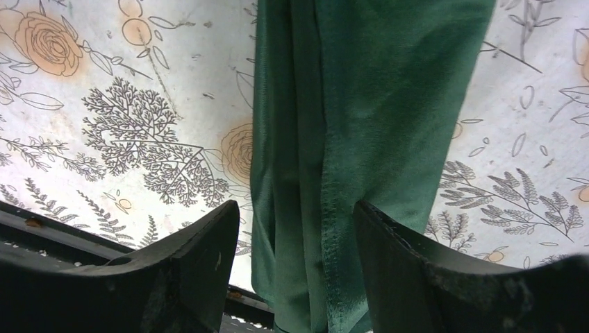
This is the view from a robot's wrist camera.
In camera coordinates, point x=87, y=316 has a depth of 4.8 cm.
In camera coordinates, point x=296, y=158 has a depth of 13.1 cm.
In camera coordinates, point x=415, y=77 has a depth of 12.4 cm.
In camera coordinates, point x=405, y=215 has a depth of 15.4 cm.
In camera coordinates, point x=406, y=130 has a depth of 13.3 cm.
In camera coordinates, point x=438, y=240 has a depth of 18.3 cm.
